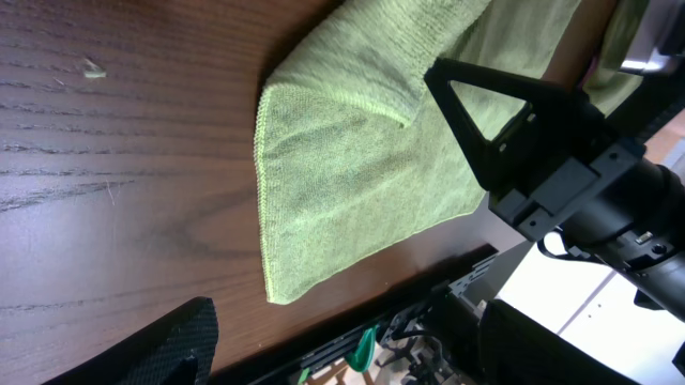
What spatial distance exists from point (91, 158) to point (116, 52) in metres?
0.045

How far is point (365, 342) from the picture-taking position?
1.345 feet

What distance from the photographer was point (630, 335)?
8.754 feet

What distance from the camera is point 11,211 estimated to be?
5.22 inches

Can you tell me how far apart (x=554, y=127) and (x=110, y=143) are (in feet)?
0.679

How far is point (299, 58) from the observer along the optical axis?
0.166m

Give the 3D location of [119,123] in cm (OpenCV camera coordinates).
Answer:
(-9.1, -2.8, 13.9)

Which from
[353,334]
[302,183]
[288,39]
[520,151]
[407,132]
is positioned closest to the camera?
[288,39]

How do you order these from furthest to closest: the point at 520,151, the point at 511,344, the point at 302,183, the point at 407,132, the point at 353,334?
1. the point at 353,334
2. the point at 407,132
3. the point at 302,183
4. the point at 520,151
5. the point at 511,344

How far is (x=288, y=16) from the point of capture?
0.158 metres

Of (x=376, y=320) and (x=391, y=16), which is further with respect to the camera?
(x=376, y=320)

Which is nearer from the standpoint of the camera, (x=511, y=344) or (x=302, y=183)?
(x=511, y=344)

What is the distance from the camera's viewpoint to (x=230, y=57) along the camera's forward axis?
0.152m

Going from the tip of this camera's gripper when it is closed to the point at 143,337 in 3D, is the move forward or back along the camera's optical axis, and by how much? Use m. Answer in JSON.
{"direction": "back", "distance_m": 0.026}

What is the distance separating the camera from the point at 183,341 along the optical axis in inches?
3.05

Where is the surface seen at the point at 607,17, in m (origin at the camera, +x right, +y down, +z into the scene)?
(0.294, -0.197, 0.385)

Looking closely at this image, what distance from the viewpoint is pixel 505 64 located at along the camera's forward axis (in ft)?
0.919

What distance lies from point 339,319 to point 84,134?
31.5 centimetres

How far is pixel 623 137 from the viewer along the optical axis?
15.2 cm

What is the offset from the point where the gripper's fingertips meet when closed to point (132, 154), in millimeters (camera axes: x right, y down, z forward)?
(-91, -50, 54)

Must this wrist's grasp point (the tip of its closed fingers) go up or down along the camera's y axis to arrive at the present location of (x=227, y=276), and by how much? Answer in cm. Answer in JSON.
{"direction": "down", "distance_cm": 2.2}

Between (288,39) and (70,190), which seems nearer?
(70,190)

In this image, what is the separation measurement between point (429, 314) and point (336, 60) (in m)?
0.410

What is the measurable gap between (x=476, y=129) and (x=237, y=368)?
28.0 centimetres

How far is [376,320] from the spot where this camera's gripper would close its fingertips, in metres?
0.329

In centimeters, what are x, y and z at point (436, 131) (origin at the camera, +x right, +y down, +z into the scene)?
(7.4, -5.1, 28.4)

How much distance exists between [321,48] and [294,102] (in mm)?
29
